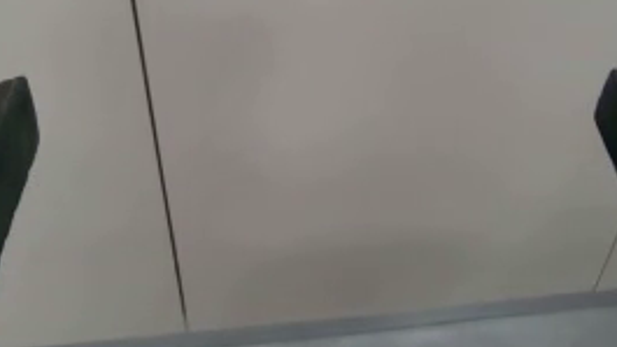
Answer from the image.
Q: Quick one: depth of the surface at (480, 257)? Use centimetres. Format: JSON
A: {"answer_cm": 69.1}
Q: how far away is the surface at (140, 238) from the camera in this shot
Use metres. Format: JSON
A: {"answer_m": 0.590}
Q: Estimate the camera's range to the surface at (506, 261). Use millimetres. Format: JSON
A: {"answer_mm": 702}
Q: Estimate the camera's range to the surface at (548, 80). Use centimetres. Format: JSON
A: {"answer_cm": 54.3}
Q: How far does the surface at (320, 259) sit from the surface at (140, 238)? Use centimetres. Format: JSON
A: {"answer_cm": 15.4}
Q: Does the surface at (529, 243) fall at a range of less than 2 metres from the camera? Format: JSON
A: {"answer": true}
